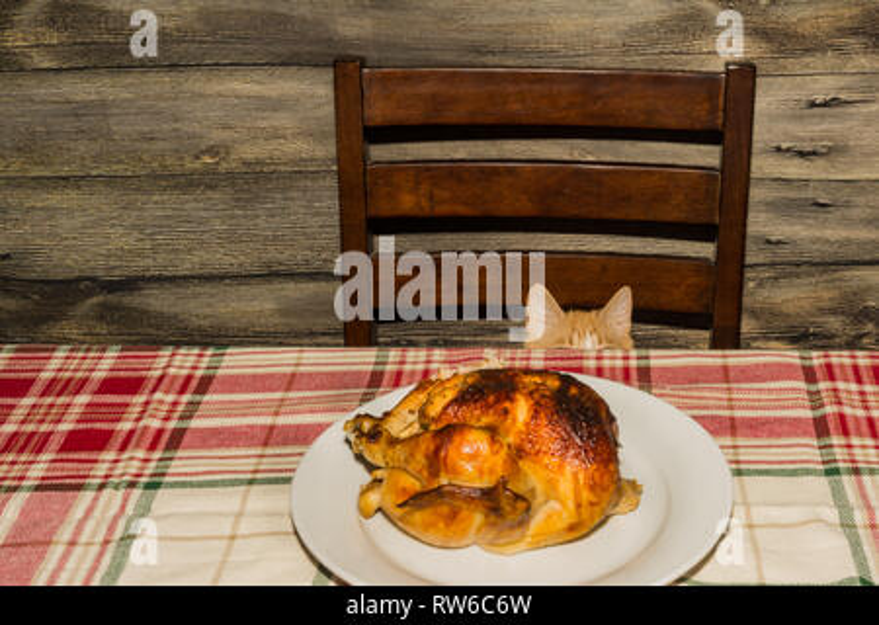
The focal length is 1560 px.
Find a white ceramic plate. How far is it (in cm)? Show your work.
Location: (585, 561)
Edge pixels: (295, 526), (729, 495)
Size in the image = sqrt((729 - 295)**2 + (526 - 495)**2) = 435 px
Physical size ~ 31.4 cm
Distance = focal length * physical size / size in the image = 1560 * 31.4 / 435 = 112.6 cm
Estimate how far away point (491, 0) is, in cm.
192.3
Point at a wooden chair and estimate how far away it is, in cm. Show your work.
Location: (561, 182)
Edge pixels: (338, 135), (745, 209)
Size in the image = sqrt((745 - 338)**2 + (209 - 135)**2) = 414 px
Physical size ~ 42.7 cm
Distance = focal length * physical size / size in the image = 1560 * 42.7 / 414 = 160.9 cm
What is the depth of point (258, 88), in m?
2.00
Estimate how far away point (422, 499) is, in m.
1.07
